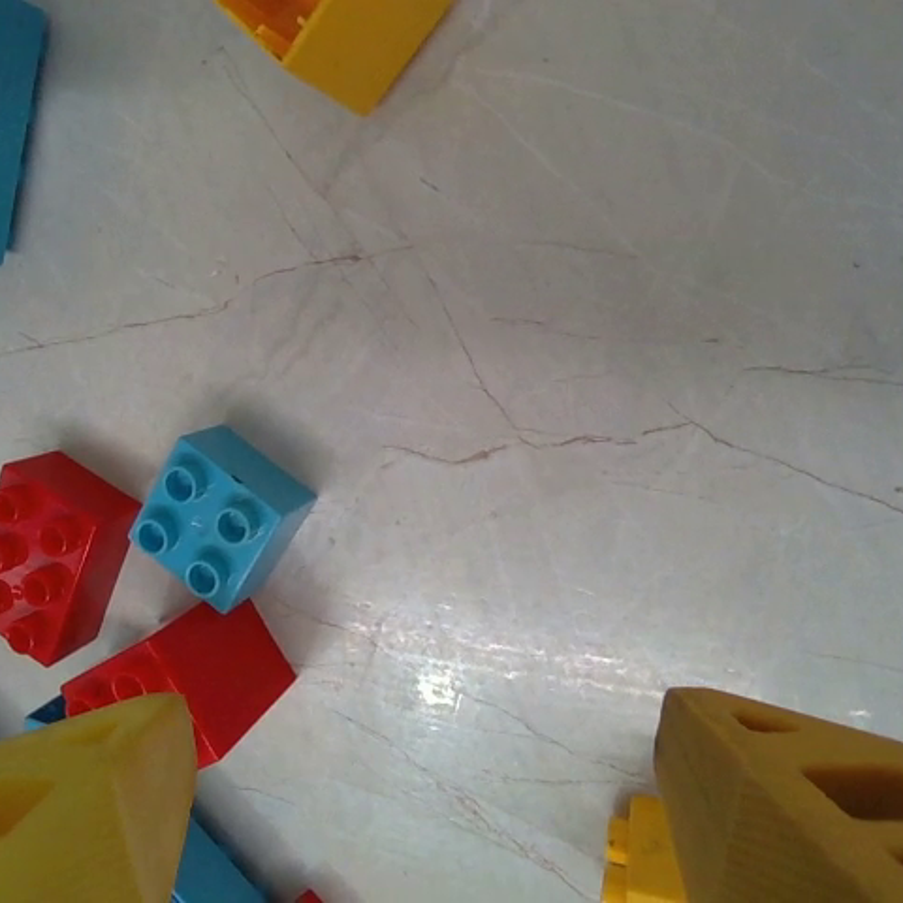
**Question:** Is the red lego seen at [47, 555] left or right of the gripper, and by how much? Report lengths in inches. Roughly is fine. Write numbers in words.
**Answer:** left: four inches

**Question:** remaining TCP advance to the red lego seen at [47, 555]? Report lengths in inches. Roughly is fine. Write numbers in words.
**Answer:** three inches

